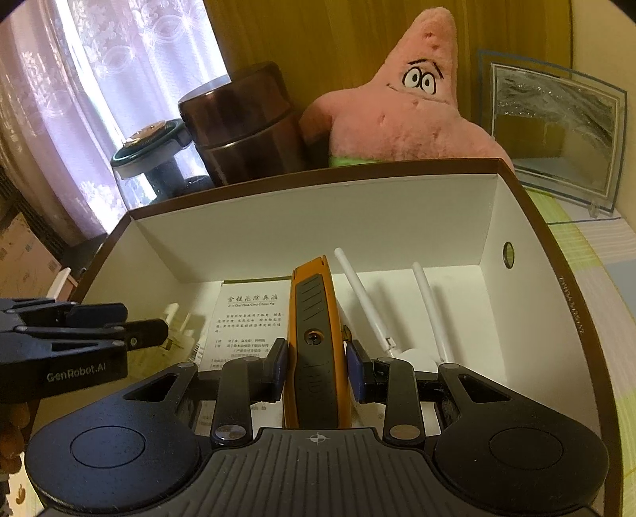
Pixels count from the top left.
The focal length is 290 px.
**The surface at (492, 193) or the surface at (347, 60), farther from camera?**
the surface at (347, 60)

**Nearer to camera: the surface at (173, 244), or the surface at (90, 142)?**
the surface at (173, 244)

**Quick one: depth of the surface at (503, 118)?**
about 28.3 cm

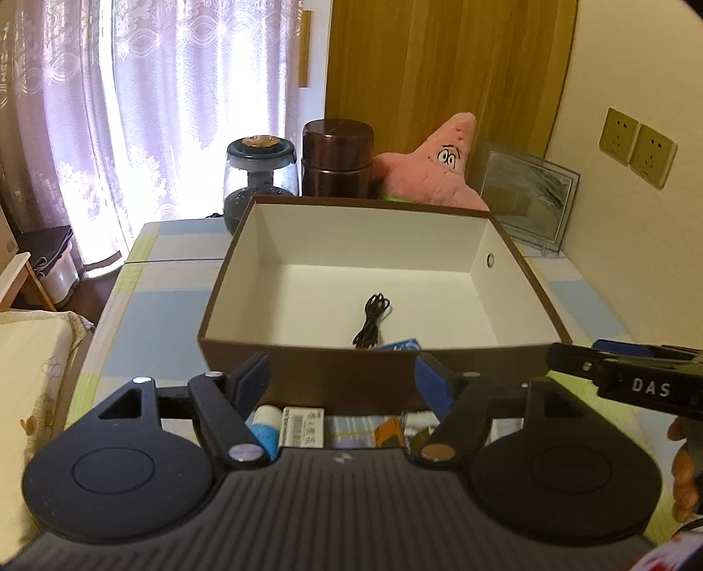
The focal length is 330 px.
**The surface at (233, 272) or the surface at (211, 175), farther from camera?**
the surface at (211, 175)

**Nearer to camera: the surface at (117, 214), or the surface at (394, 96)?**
the surface at (394, 96)

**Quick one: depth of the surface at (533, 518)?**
about 3.7 cm

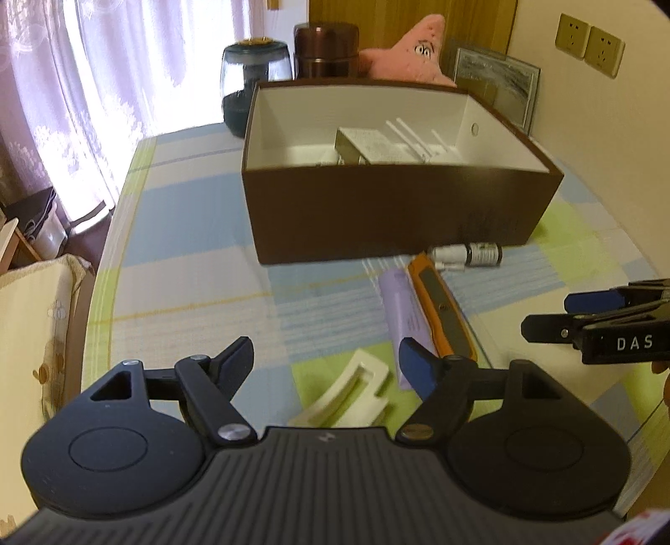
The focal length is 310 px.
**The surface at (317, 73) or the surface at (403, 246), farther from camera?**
the surface at (317, 73)

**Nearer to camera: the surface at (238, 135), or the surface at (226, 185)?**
the surface at (226, 185)

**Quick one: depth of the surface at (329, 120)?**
about 44.6 cm

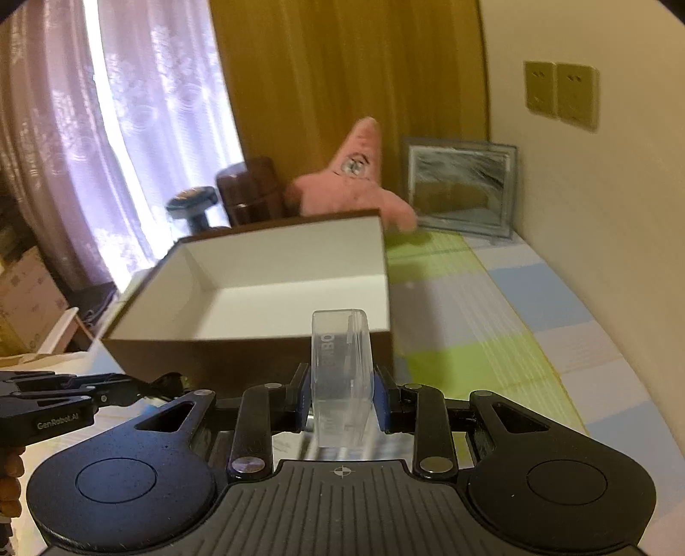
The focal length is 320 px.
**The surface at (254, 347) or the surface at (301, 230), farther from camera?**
the surface at (301, 230)

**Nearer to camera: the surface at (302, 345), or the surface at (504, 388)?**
the surface at (302, 345)

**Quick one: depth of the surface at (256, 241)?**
about 49.5 cm

